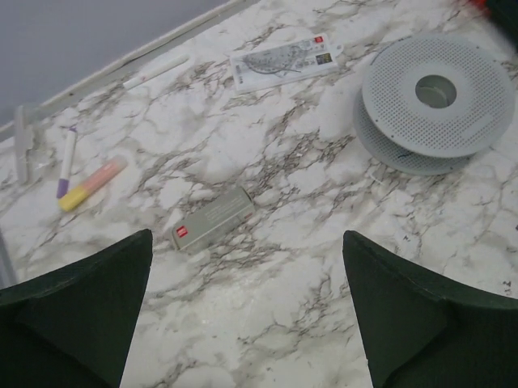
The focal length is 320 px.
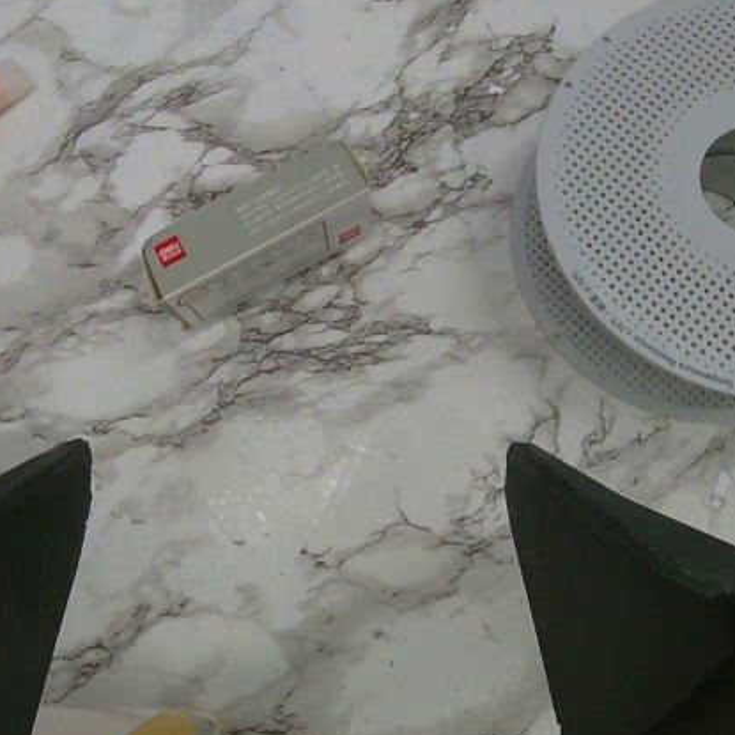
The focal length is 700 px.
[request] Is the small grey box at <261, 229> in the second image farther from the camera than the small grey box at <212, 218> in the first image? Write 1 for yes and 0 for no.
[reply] 0
